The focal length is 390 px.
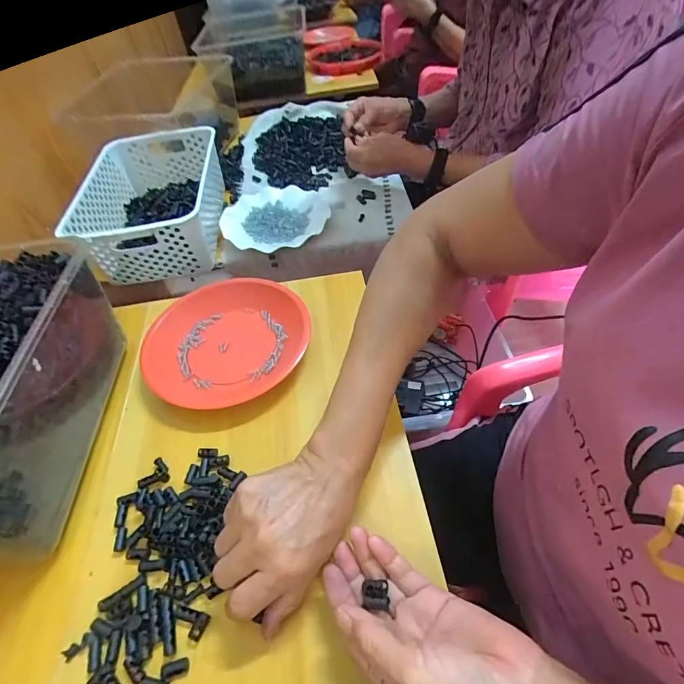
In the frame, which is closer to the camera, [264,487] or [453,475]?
[264,487]

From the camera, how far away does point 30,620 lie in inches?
12.45

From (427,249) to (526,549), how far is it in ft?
0.977

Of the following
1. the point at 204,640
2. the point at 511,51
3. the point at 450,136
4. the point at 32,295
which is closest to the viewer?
the point at 204,640

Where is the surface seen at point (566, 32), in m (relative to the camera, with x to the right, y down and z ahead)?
(0.278, -0.383, 0.480)

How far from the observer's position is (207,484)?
361 millimetres

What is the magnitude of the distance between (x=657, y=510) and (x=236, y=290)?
18.16 inches

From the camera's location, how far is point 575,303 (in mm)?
261

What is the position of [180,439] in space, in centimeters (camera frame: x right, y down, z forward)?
(-16.6, 10.1, 40.1)

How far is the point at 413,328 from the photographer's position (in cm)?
32.4

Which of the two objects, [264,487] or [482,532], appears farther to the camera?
[482,532]

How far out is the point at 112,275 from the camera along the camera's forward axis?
60.3 cm

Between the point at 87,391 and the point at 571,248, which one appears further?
the point at 87,391

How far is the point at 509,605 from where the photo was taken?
384 millimetres

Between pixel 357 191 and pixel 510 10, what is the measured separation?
13.10 inches

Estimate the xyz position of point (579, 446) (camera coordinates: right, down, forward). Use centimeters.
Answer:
(15.1, 6.6, 24.8)

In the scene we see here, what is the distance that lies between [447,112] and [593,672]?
844mm

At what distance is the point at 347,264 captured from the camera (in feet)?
2.213

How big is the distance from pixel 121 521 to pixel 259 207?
0.545 m

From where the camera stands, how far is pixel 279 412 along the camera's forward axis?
41.6 centimetres

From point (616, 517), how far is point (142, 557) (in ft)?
1.158

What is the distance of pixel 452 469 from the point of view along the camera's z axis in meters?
0.463

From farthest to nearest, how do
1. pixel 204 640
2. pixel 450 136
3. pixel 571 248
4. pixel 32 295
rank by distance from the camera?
pixel 450 136, pixel 32 295, pixel 204 640, pixel 571 248
